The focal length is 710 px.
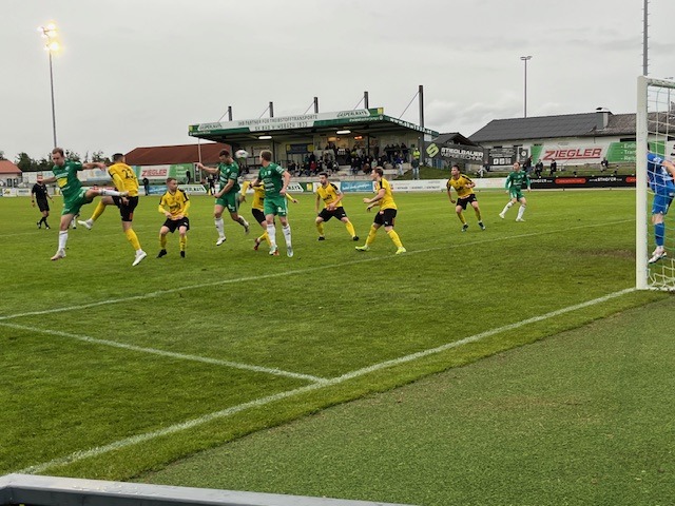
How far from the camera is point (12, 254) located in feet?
55.8

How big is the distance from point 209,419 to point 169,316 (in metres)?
4.21

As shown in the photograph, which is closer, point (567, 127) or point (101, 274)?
point (101, 274)

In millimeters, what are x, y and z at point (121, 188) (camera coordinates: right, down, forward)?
(-4309, -1296, 14273)

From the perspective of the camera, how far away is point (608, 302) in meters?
8.90

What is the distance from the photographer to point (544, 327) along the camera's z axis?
7598mm

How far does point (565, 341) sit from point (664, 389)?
176 centimetres

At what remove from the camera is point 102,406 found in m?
5.41

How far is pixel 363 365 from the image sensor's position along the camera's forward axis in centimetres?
639

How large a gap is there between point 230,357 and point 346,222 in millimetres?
11589

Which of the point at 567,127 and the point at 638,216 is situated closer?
the point at 638,216

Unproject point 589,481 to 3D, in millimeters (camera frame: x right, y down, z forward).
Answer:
(1304, 1184, 3703)

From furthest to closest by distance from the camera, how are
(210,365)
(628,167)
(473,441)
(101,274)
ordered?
(628,167) → (101,274) → (210,365) → (473,441)

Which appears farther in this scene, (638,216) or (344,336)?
(638,216)

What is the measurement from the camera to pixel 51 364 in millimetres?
6746

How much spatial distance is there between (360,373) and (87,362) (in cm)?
268

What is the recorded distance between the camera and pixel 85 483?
2.19 m

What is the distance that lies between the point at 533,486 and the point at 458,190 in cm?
1684

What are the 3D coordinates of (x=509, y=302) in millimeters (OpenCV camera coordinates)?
(2223, 632, 9211)

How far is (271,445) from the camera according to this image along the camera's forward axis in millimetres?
4469

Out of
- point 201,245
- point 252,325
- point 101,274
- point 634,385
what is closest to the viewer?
point 634,385

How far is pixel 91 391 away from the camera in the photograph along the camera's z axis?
580 centimetres

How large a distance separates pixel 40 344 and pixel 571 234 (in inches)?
547
